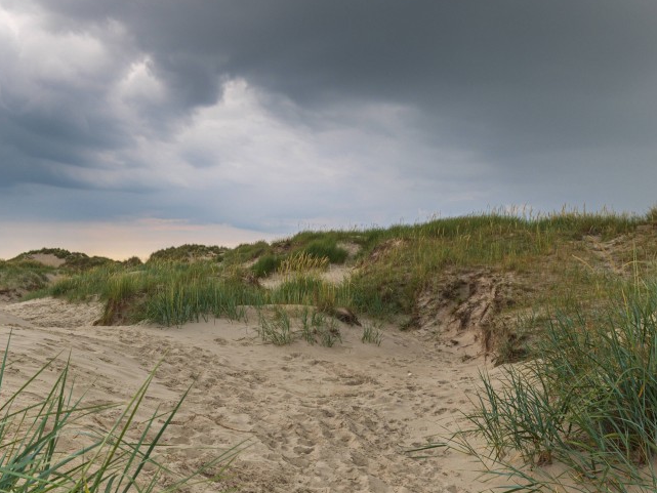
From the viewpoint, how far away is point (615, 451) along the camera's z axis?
4054mm

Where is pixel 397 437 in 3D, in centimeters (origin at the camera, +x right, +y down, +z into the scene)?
(59, 167, 543)

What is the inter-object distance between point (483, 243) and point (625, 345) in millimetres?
9020

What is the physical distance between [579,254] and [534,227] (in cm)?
291

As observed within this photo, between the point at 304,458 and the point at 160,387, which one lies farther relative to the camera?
the point at 160,387

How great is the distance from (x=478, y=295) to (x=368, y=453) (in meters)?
5.85

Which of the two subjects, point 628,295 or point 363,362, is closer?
point 628,295

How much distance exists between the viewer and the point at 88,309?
39.7 ft

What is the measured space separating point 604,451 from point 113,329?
648 cm

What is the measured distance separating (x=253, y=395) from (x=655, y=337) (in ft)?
11.9

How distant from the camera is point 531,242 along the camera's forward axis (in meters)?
13.0

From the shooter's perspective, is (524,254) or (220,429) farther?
(524,254)

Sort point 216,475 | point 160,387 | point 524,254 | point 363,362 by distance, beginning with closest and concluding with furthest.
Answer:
point 216,475 < point 160,387 < point 363,362 < point 524,254

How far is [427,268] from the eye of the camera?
37.8 ft

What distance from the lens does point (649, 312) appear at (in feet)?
14.8

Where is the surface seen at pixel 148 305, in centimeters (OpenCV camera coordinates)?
(-278, 93, 946)

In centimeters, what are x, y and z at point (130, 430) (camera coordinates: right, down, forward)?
(-125, 117, 385)

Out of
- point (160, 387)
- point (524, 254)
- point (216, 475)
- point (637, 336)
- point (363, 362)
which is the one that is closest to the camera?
point (216, 475)

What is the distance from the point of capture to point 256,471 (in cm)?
398

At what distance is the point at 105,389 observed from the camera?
4.90 meters

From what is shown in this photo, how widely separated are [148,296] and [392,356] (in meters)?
4.13

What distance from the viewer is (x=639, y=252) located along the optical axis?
457 inches

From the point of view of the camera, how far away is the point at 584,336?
482cm
